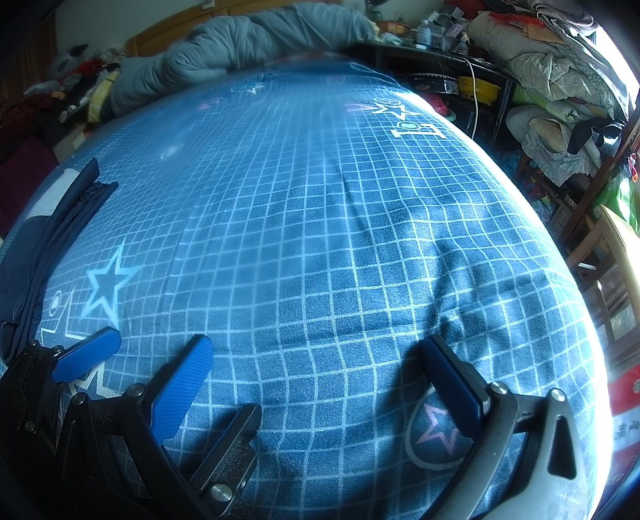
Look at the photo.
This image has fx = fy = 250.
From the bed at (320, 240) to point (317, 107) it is twenty-eight centimetres.
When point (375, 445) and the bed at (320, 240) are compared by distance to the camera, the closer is point (375, 445).
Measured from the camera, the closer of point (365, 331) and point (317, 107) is point (365, 331).
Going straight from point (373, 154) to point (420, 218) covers nine centimetres.
